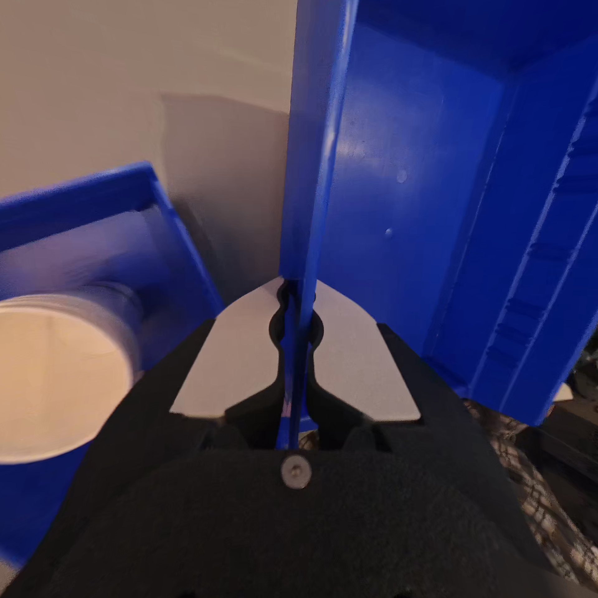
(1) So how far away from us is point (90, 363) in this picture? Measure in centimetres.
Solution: 14.1
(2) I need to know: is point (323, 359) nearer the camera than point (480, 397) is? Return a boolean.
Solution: true
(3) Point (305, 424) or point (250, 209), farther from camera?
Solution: point (250, 209)
